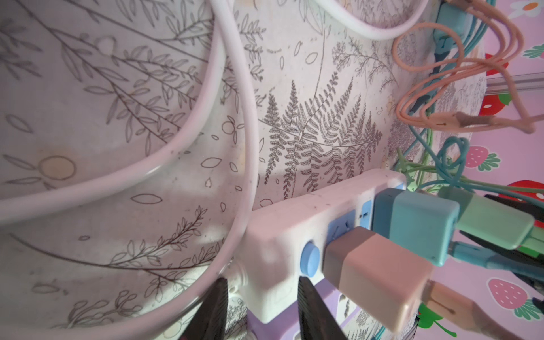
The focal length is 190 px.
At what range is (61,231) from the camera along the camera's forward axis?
0.222 feet

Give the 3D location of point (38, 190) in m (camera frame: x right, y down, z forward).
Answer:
(-0.074, 0.003, 0.063)

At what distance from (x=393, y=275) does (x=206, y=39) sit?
13.9cm

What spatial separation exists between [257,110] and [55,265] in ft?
0.34

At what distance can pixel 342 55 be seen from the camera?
0.460 ft

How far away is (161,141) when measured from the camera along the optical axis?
8.1 cm

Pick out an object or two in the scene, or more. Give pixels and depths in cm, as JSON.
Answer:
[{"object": "round blue switch", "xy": [309, 262], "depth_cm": 10.8}]

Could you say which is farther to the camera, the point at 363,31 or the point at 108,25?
the point at 363,31

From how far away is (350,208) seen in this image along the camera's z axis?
0.438 ft

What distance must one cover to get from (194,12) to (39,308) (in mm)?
121

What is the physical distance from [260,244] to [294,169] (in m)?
0.06

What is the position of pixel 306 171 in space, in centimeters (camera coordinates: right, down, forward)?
(3.2, -0.5, 14.2)

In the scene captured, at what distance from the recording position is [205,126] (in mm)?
91

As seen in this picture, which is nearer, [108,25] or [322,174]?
[108,25]

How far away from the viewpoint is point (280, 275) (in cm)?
9.8

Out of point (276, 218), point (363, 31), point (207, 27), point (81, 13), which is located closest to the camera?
point (81, 13)

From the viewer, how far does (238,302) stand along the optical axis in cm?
12.6

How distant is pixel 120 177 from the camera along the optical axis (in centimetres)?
7.5
